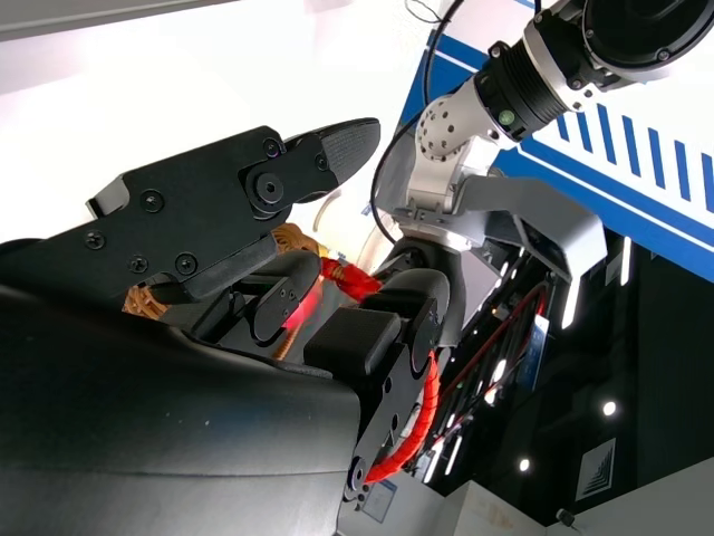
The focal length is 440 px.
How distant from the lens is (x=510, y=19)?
1050 mm

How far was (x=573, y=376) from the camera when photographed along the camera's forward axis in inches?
164.44

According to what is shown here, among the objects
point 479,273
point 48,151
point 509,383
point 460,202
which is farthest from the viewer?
point 509,383

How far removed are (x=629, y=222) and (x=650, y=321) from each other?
3018mm

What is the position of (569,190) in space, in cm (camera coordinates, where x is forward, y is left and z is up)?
(123.2, -58.9, 22.7)

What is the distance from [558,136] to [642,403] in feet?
9.60

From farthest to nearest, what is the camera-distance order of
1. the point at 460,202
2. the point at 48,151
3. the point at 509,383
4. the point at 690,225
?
the point at 509,383 → the point at 690,225 → the point at 460,202 → the point at 48,151

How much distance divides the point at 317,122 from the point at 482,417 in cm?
516.0

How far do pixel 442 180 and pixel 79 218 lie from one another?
0.875 feet

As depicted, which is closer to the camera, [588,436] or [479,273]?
[479,273]

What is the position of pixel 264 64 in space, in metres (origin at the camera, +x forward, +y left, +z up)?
(0.318, 0.069, 0.150)

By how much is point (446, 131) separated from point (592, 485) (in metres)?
3.72

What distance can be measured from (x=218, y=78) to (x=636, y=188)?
3.883ft

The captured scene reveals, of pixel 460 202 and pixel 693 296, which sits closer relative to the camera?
pixel 460 202

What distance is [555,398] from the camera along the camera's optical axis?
13.981 ft

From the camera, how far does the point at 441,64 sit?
1208mm

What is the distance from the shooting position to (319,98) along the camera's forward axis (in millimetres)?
422

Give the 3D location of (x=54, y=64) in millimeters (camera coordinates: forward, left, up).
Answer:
(185, 130, 88)

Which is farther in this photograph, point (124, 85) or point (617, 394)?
point (617, 394)

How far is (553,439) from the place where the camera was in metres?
3.94

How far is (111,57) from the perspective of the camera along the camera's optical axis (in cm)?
20.7

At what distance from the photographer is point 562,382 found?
4.28m

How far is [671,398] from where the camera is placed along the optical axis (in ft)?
9.92
